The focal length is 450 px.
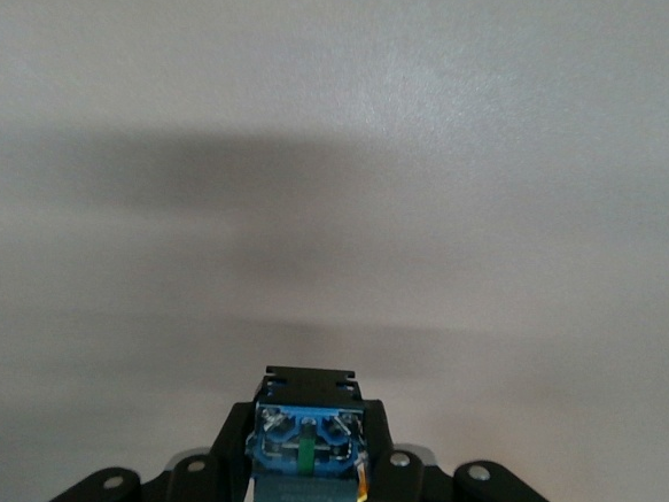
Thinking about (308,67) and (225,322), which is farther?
(225,322)

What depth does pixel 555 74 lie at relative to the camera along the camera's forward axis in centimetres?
18.1

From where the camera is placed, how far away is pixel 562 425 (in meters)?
0.226

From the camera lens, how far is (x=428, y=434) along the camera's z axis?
225 millimetres

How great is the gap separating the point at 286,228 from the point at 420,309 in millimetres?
73

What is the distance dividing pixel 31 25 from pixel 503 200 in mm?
202

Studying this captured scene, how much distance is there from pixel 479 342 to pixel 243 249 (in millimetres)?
120

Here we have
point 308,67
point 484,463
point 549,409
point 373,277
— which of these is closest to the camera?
point 484,463

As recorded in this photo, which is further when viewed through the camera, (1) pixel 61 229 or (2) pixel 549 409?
(2) pixel 549 409

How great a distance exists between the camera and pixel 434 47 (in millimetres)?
177

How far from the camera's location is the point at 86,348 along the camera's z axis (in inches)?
8.22

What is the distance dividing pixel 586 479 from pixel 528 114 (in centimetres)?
19.6

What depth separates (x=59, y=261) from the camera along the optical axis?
19.7 centimetres

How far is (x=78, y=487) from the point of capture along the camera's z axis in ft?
0.343

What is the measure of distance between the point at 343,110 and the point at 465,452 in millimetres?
181

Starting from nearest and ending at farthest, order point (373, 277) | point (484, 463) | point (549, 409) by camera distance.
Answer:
point (484, 463) → point (373, 277) → point (549, 409)

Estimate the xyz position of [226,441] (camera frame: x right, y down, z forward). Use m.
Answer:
(-0.032, 0.056, 0.129)

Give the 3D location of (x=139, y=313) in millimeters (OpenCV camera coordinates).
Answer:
(-90, 29, 205)

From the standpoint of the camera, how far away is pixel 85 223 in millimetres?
193

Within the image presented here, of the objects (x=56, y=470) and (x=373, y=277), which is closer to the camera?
(x=373, y=277)

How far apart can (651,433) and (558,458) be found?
5.0 cm

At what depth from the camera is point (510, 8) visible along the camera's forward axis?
0.174m

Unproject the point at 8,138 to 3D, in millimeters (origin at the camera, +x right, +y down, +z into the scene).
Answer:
(-134, -46, 183)
